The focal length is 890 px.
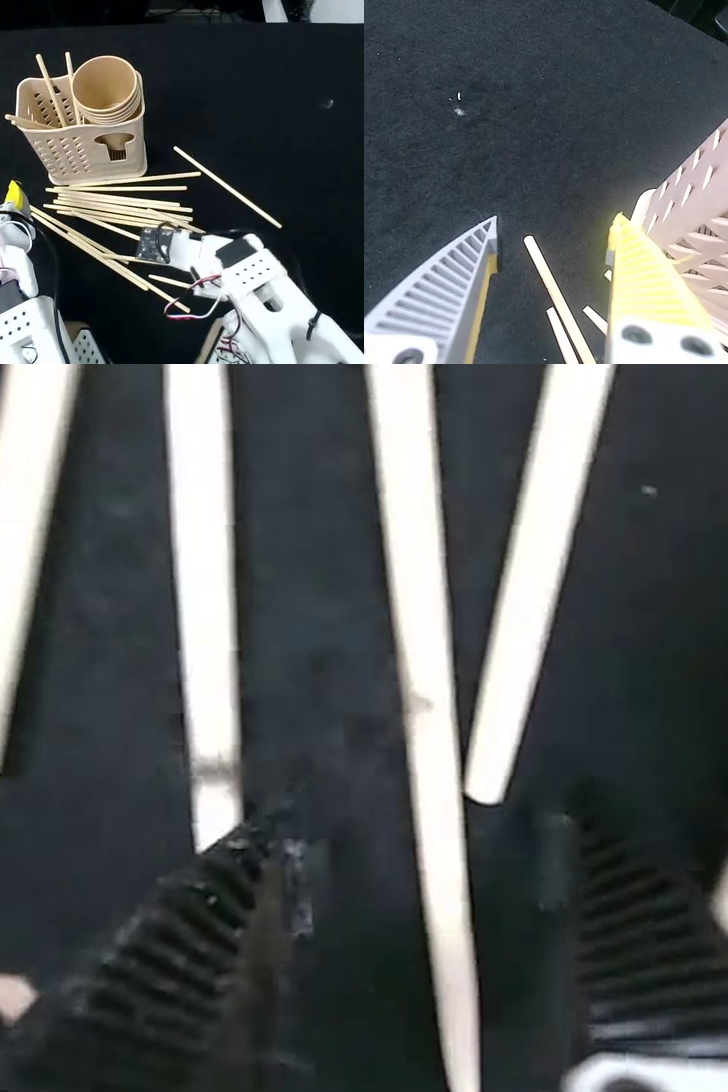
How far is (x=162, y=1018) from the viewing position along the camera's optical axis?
9.3cm

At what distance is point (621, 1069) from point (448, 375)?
0.07 m

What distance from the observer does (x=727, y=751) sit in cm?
12.1

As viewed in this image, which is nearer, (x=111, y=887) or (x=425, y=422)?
(x=425, y=422)

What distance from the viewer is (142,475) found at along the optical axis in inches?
4.12

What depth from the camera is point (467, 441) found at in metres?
0.10

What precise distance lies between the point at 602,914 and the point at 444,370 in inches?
2.50

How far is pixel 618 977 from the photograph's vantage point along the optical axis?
9.4 cm

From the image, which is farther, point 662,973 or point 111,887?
point 111,887

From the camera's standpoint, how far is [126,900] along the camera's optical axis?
12.9 centimetres

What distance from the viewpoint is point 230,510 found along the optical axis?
0.11 metres

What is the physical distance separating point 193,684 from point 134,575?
0.62 inches

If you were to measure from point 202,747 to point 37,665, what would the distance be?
0.075ft

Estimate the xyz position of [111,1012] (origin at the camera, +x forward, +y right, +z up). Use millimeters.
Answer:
(92, -26, -29)

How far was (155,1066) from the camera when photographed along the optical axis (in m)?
0.09

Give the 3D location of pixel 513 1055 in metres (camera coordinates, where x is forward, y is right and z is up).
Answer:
(0.146, 0.024, -0.053)

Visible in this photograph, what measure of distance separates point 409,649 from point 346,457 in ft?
0.08

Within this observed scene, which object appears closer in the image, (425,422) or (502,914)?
(425,422)

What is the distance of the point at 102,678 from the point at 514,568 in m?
0.05

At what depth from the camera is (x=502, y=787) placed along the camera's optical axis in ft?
0.40

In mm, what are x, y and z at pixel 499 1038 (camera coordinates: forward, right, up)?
(145, 22, -50)
